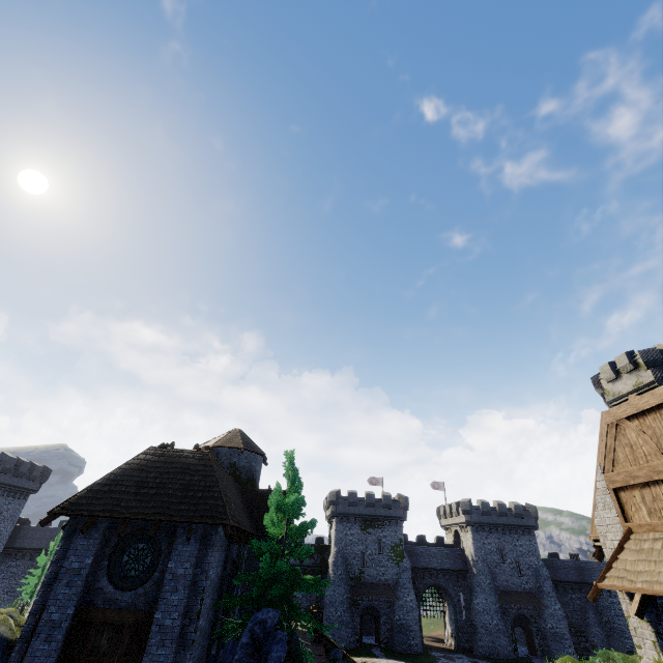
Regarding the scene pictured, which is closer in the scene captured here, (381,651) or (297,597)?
(381,651)

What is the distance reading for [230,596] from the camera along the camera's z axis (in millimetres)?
14594

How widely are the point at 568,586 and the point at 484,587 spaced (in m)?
13.6

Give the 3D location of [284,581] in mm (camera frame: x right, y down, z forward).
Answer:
(-2072, 10996, 14570)

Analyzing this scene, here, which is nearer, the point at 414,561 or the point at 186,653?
the point at 186,653

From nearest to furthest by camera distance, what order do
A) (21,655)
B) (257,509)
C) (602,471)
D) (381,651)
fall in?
(602,471)
(21,655)
(257,509)
(381,651)

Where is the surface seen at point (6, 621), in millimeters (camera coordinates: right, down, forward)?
(-12001, 10700, 12250)

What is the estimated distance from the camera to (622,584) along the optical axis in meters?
8.13

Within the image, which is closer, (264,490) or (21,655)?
(21,655)

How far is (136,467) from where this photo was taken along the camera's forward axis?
50.6 feet

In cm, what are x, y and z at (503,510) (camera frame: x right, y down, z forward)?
(2563, 2655, 4925)

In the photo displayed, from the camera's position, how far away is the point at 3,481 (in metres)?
39.5

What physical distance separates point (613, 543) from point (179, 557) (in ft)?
47.7

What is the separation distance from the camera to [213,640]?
1412 cm

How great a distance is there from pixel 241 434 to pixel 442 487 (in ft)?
148

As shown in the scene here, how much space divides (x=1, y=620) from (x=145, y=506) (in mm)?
5731

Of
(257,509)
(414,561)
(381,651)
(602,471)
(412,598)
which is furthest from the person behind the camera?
(414,561)

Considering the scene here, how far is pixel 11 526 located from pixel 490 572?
6284 centimetres

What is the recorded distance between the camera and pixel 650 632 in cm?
805

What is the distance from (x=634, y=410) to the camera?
8977 mm

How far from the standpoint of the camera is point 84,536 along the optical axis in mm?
13008

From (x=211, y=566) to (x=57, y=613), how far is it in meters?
5.18

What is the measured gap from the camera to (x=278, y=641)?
1197 centimetres
